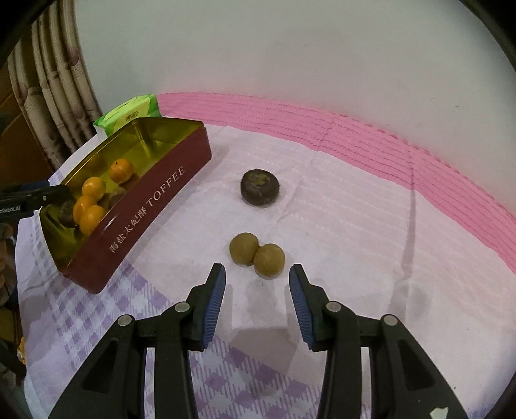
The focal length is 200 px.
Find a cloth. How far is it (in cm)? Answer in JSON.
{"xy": [382, 226], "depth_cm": 17.9}
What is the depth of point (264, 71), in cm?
32.3
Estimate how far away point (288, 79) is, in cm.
31.7
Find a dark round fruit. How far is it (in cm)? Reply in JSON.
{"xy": [258, 185], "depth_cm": 19.2}
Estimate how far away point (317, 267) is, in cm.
16.0
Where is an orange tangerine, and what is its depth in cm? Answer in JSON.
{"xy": [86, 201], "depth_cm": 18.1}
